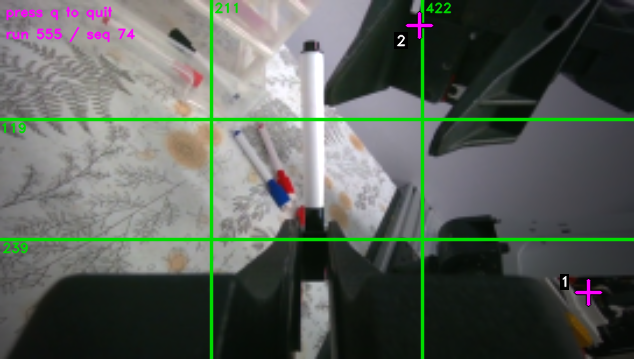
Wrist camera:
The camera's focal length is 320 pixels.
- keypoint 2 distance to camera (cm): 21
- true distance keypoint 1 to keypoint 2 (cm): 132
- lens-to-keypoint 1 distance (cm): 109
